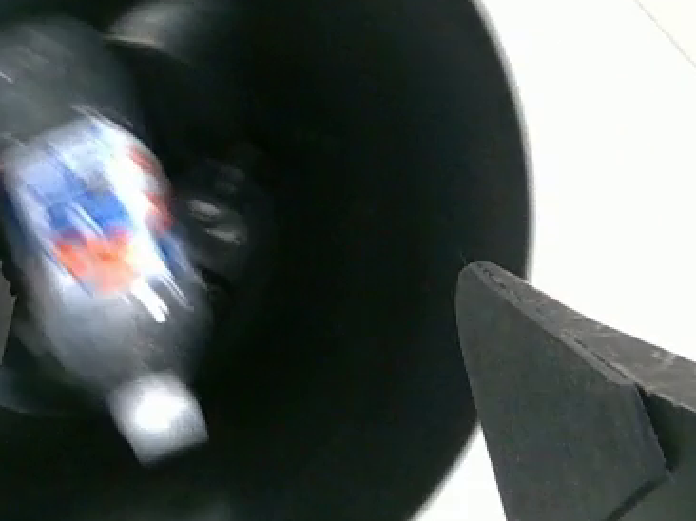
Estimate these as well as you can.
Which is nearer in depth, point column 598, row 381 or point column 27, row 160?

Point column 598, row 381

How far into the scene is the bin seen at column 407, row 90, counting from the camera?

About 25.3 cm

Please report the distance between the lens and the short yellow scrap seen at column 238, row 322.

Not found

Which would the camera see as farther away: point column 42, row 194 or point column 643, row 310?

Point column 643, row 310

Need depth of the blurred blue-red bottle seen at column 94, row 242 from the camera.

About 28.4 cm

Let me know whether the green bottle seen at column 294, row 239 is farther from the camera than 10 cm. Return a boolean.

Not visible

